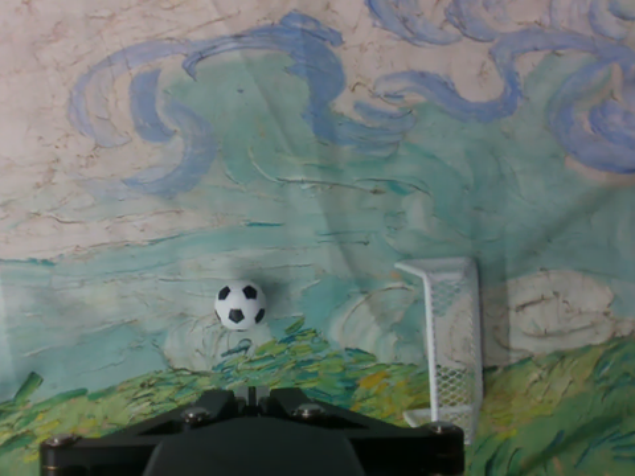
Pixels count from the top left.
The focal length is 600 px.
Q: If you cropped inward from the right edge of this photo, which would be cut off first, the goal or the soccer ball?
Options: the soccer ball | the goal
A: the goal
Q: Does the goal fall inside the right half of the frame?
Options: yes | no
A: yes
